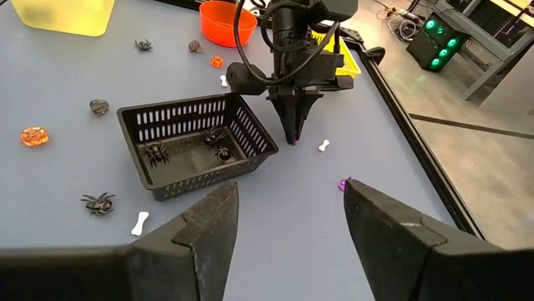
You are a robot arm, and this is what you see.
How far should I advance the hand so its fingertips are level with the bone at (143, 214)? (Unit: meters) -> Around 0.14 m to go.
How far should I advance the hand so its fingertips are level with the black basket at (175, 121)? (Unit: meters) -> About 0.24 m.
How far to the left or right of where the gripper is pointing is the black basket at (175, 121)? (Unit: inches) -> Maybe 5 in to the left.
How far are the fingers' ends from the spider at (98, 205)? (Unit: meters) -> About 0.25 m from the spider at (98, 205).
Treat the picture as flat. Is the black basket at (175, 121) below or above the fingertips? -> In the picture, the black basket at (175, 121) is above the fingertips.
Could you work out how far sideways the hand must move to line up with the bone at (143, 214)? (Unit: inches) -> 5 in to the left or so.
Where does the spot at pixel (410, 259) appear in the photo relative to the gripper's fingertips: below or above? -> The spot at pixel (410, 259) appears below the gripper's fingertips in the photo.
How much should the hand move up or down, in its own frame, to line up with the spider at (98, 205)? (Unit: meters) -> You'd move 0.09 m down.
